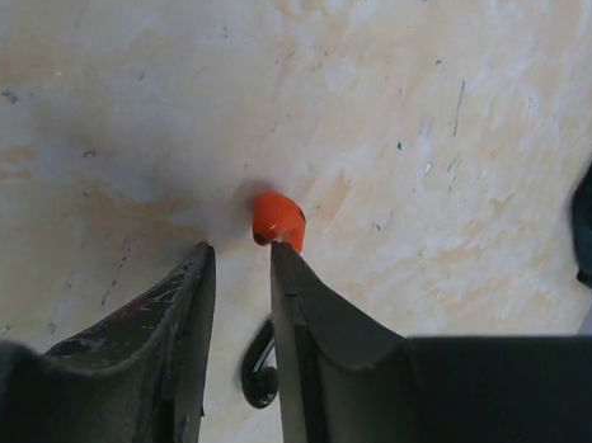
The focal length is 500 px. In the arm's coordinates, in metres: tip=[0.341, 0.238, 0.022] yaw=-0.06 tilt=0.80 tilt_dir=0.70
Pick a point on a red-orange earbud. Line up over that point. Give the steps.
Red-orange earbud: at (278, 218)
Spot straight below the gripper: (227, 240)
Gap right in the image ≈ 0.008 m
Gap up in the image ≈ 0.011 m
Image right, in the arm's axes = (cos(yaw), sin(yaw)) = (cos(-0.06), sin(-0.06)) = (0.998, -0.060)
Image up, in the arm's axes = (-sin(yaw), cos(yaw)) = (0.060, 0.998)
Move = gap right * image right + gap up * image up = 0.008 * (0.998, -0.060) + 0.011 * (0.060, 0.998) = (0.009, 0.010) m
Goal = tip + move = (0.341, 0.238) + (0.009, 0.010) = (0.350, 0.248) m
Distance to move = sqrt(0.009^2 + 0.010^2) = 0.013 m
Lined up before moving (within 0.02 m)? 0.013 < 0.02, so yes
